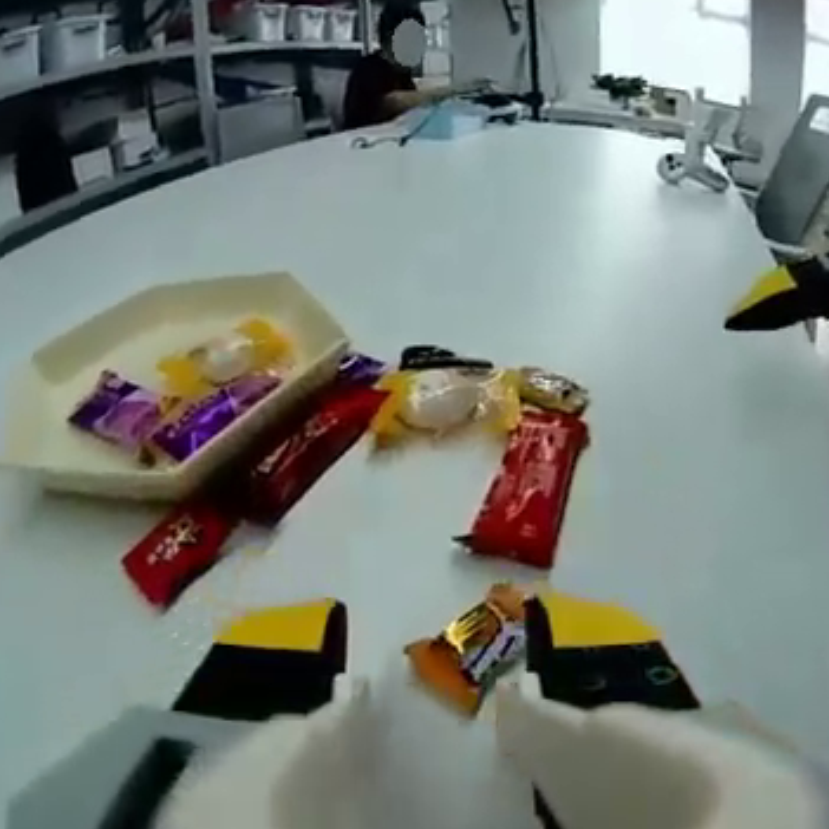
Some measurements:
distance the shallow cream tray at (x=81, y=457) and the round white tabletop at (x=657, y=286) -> 41.2cm
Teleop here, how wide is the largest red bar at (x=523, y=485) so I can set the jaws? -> 2.9cm
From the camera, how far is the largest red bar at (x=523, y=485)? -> 18.1cm
